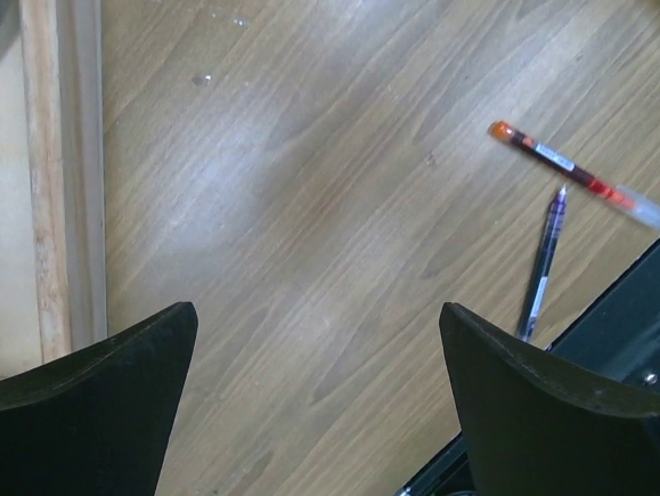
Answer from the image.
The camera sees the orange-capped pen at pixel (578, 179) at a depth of two hundred ninety-five millimetres.
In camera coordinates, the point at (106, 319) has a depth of three hundred one millimetres.
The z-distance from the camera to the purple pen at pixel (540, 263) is three hundred six millimetres.
